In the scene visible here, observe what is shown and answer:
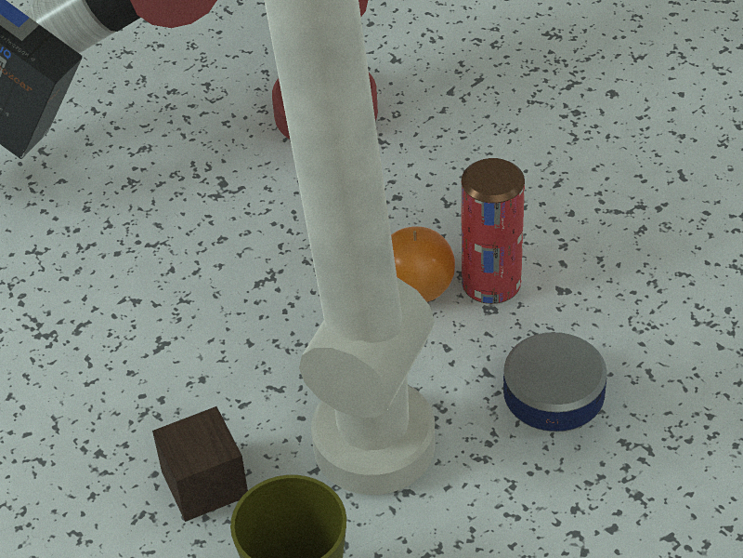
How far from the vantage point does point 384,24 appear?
1751 millimetres

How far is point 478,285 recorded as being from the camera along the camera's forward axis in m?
1.463

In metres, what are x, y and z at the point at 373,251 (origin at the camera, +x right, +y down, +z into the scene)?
(0.002, -0.019, 1.179)

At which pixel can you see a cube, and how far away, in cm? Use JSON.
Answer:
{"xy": [201, 463], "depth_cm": 130.8}

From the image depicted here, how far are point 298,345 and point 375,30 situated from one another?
0.433 meters

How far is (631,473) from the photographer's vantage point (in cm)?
135.1

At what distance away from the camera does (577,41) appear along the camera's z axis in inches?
67.70

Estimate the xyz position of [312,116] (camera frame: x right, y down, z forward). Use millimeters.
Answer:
(-38, -105, 1085)

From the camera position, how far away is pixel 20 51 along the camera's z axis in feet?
3.888

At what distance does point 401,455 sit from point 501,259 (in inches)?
8.19

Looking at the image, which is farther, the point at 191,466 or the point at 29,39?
the point at 191,466

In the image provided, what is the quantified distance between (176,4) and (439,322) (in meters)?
0.355

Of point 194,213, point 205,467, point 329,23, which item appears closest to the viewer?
point 329,23

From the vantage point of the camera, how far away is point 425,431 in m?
1.345

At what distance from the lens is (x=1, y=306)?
1.504 meters

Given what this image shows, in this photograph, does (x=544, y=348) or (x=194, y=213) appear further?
(x=194, y=213)

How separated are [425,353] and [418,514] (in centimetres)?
16.7

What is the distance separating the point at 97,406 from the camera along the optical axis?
1421 millimetres
